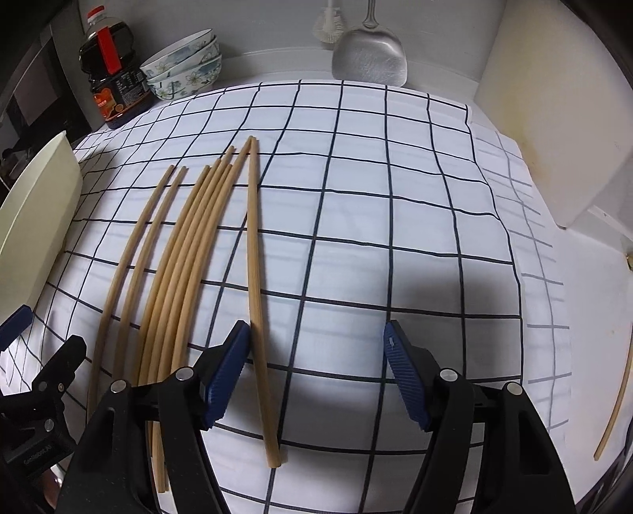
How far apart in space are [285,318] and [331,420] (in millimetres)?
59

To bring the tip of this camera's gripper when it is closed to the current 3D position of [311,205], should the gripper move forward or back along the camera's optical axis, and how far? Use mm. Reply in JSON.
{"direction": "forward", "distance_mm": 29}

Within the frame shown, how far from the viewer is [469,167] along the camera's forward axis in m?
0.179

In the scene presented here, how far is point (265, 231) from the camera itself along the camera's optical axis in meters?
0.150

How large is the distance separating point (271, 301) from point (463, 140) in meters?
0.237

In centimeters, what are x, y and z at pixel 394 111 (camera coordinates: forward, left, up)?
(20.2, -7.8, 16.2)

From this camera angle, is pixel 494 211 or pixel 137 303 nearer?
pixel 137 303

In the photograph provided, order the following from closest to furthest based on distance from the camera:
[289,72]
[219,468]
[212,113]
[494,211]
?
[219,468], [494,211], [212,113], [289,72]

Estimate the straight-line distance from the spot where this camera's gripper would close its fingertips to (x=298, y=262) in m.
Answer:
0.044

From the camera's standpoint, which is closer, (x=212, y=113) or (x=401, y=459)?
(x=401, y=459)

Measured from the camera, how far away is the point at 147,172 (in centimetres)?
18.5

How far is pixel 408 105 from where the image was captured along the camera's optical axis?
20.1 centimetres

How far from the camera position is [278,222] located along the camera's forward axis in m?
0.153

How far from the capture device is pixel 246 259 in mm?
141

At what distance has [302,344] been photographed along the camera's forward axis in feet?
0.395

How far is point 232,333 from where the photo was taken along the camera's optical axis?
0.338ft

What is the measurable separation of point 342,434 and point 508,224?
19.2 cm

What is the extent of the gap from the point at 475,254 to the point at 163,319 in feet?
0.657

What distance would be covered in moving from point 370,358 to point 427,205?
11.2cm

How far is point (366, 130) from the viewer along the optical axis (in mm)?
197

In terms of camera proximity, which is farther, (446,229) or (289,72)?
(289,72)

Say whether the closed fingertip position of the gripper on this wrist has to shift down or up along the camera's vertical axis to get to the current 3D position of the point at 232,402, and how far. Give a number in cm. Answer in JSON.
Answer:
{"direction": "down", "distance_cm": 3.1}

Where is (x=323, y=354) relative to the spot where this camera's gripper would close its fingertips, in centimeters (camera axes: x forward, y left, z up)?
(-1.1, -0.2, -0.6)

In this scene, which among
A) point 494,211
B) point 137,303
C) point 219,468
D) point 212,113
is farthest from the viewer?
point 212,113

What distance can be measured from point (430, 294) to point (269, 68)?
1.293 feet

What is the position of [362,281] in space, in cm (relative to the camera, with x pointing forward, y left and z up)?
(13.5, -2.5, -0.7)

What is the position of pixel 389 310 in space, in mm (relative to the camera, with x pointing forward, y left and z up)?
(127, -39, -22)
